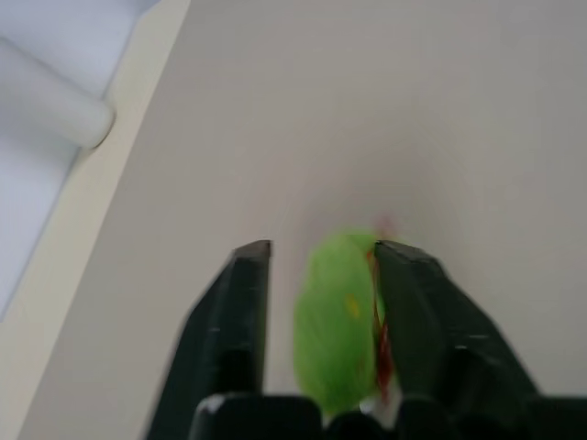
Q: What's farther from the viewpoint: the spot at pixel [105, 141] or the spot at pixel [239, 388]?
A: The spot at pixel [105, 141].
